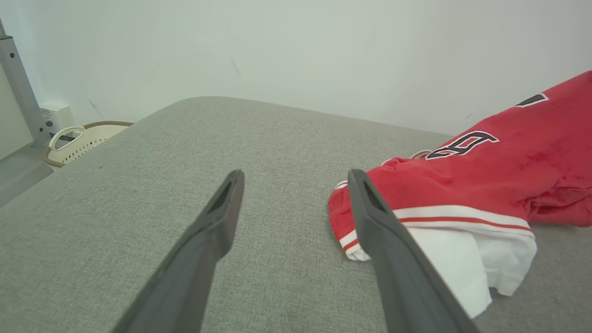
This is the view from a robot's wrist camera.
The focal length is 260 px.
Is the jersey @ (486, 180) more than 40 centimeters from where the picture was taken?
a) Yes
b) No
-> b
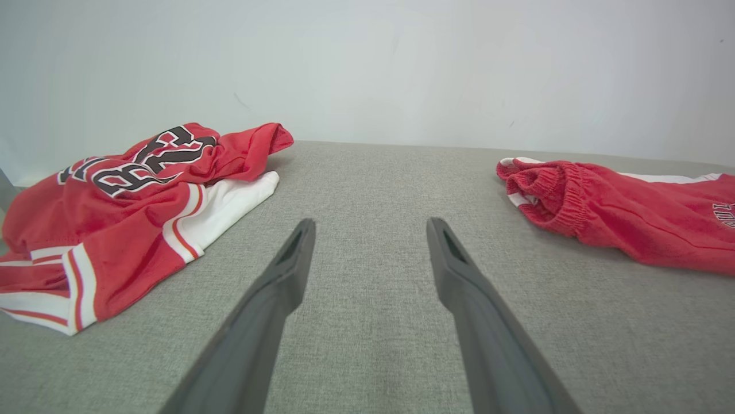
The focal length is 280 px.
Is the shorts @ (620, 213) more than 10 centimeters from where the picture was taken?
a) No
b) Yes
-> b
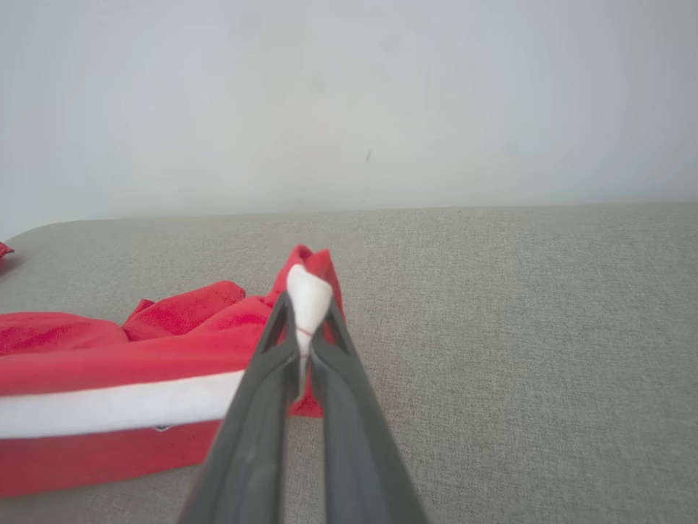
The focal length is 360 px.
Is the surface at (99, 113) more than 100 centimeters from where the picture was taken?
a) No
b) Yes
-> a
